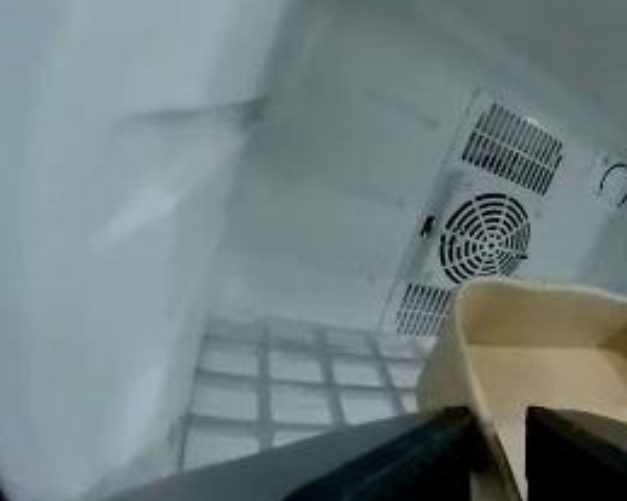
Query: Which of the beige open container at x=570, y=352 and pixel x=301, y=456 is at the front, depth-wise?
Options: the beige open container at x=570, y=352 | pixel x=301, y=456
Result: pixel x=301, y=456
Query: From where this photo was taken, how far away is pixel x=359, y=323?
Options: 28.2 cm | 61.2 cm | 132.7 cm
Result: 28.2 cm
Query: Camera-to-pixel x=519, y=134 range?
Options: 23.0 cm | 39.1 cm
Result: 23.0 cm
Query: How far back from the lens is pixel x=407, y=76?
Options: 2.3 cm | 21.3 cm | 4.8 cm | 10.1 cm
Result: 21.3 cm
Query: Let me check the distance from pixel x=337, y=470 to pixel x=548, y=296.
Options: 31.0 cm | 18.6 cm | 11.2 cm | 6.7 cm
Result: 11.2 cm
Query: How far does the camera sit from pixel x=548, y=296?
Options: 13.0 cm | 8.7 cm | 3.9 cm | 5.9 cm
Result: 13.0 cm
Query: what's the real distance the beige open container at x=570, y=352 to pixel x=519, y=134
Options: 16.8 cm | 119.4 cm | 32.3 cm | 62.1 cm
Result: 16.8 cm
